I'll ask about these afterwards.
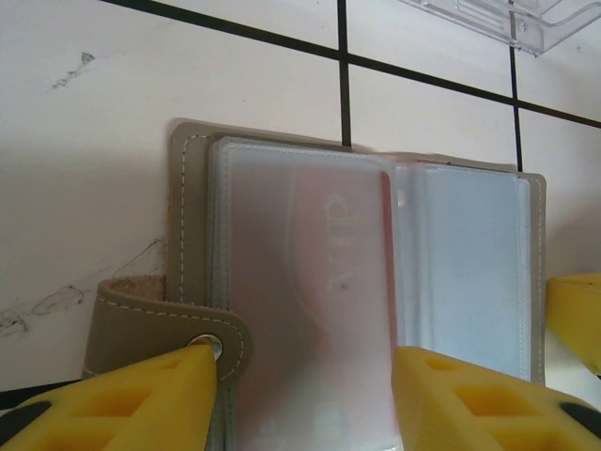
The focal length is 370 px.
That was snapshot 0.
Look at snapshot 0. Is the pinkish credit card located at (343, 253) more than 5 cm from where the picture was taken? Yes
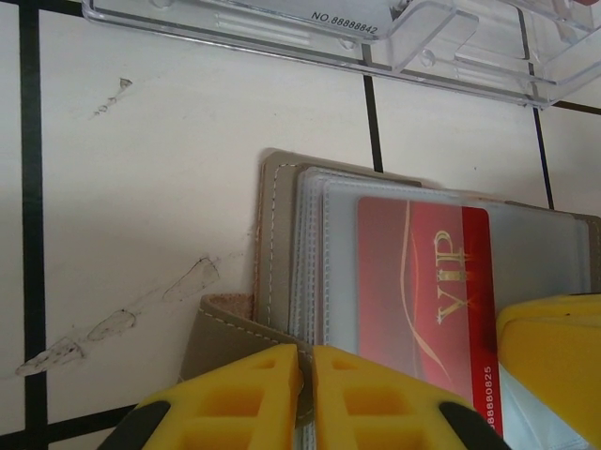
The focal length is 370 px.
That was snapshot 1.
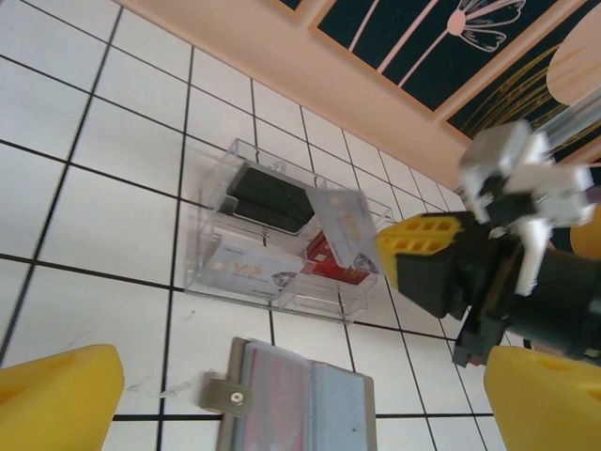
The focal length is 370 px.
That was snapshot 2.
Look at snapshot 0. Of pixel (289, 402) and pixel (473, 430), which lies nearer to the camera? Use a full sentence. Between pixel (289, 402) and pixel (473, 430), the lens is nearest to pixel (473, 430).
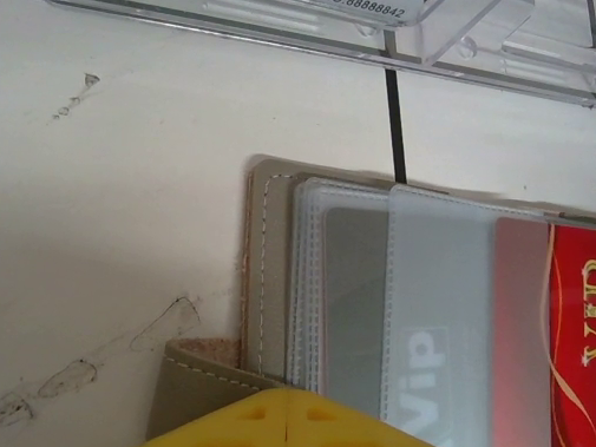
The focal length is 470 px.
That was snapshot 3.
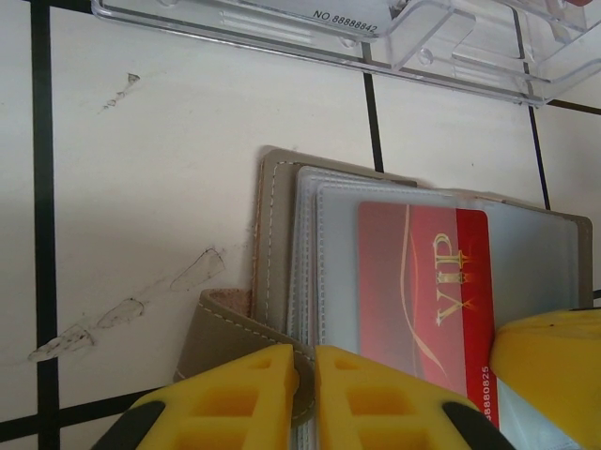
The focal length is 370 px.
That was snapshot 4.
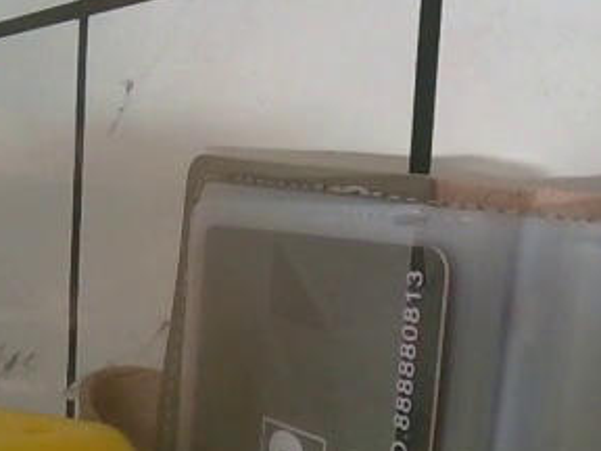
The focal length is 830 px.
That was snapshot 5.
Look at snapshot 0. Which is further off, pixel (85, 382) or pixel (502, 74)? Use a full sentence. Of pixel (85, 382) and pixel (502, 74), the one sitting further away is pixel (502, 74).
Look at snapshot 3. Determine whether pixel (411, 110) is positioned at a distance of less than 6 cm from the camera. No
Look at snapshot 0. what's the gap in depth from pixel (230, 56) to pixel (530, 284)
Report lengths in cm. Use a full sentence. Seen from the camera, pixel (530, 284) lies further off than pixel (230, 56) by about 4.7 cm.
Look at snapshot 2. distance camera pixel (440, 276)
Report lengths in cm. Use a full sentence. The distance from the camera to pixel (440, 276) is 22.9 cm.
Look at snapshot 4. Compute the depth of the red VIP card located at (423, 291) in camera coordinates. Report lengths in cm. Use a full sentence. From where the picture was taken, the red VIP card located at (423, 291) is about 11.5 cm away.
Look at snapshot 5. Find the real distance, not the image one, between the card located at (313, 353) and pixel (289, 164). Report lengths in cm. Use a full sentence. In the real scene, the card located at (313, 353) and pixel (289, 164) are separated by 3.5 cm, point to point.
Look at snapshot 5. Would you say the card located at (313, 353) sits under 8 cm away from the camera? No
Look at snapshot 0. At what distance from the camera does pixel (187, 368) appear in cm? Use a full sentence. Pixel (187, 368) is at a depth of 7.7 cm.
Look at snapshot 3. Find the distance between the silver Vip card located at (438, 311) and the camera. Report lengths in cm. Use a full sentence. The camera's distance to the silver Vip card located at (438, 311) comes out to 11.5 cm.
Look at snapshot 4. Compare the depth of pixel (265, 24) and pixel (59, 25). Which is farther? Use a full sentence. Of the pair pixel (265, 24) and pixel (59, 25), the one farther out is pixel (265, 24).
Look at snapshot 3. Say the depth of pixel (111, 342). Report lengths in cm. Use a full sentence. Looking through the camera, pixel (111, 342) is about 9.0 cm away.
